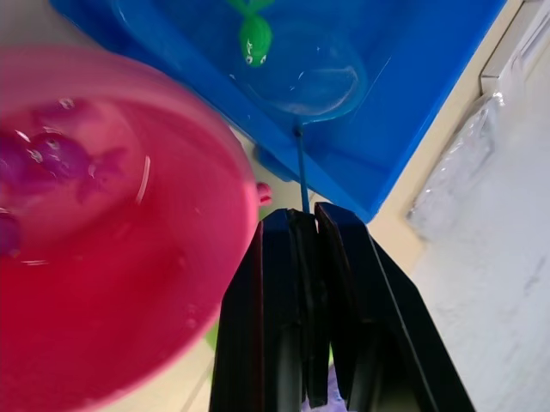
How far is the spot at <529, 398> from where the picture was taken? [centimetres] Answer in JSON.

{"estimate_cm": 49.3}

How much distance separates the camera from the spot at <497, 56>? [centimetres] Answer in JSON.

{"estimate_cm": 45.2}

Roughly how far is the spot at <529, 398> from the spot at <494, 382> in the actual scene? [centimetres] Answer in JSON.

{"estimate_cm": 4.4}

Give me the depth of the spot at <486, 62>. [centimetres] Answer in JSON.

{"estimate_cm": 45.5}

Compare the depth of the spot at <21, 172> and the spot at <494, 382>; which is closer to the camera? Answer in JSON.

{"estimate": "spot at <21, 172>"}

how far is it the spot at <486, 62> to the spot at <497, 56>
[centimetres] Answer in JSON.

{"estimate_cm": 1.4}

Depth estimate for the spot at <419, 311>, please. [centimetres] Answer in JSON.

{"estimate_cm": 6.0}

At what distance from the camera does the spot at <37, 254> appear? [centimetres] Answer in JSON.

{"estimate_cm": 16.0}

